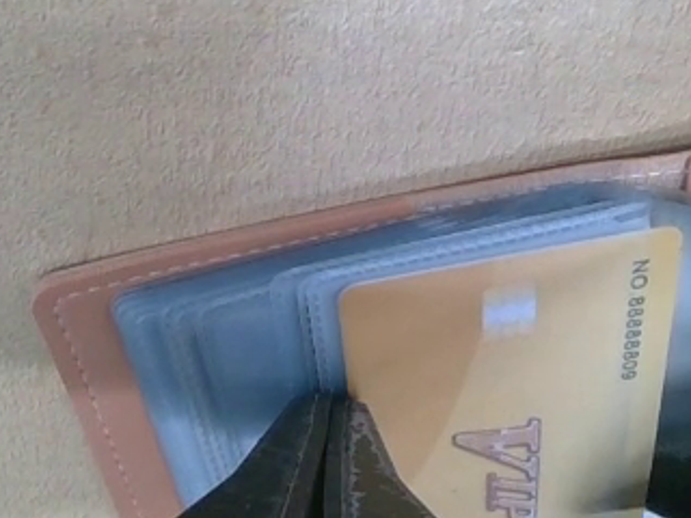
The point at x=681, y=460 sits 0.17 m from the camera.
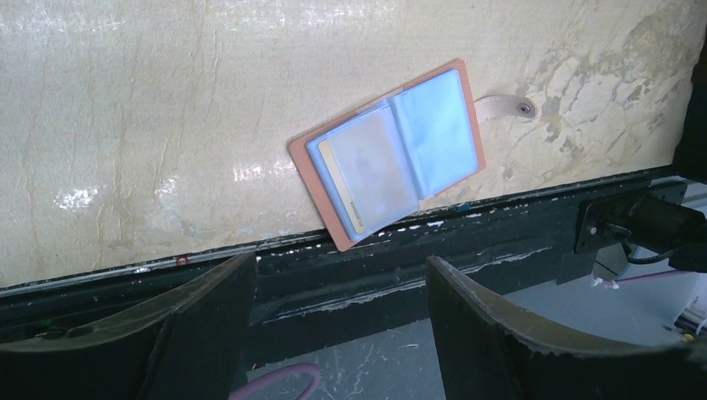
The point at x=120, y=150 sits 0.22 m from the camera.
